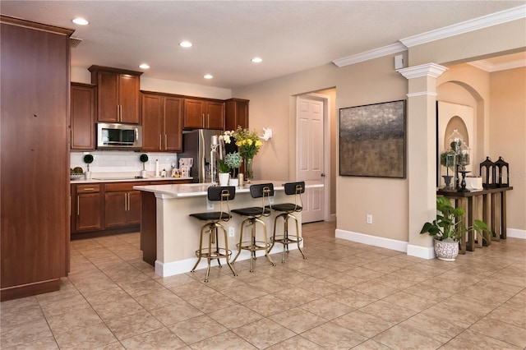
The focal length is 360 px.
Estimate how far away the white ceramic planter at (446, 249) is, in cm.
429.3
